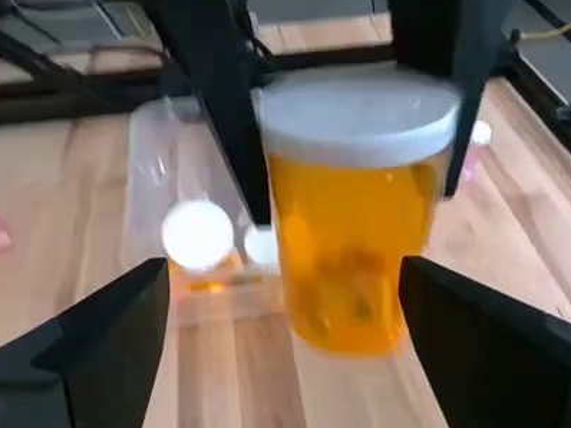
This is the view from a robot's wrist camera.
<question>To line the hand up with the medicine bottle located at <355, 226>, how far left or right, and how far up or down, in cm? Number only. Positive means right and up.</question>
<answer>+1.6, +0.9</answer>
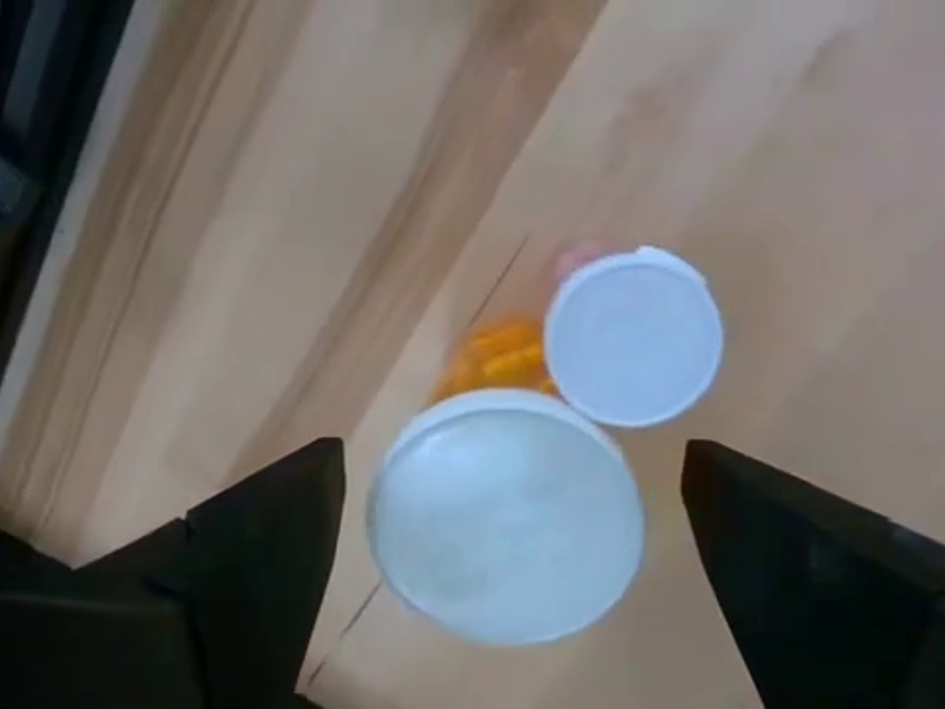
<question>To line the hand up with the smaller cap located at <632, 335>, how far left or right, and how far up or down, in cm? Number only. Positive means right and up.</question>
<answer>+2.0, +2.0</answer>
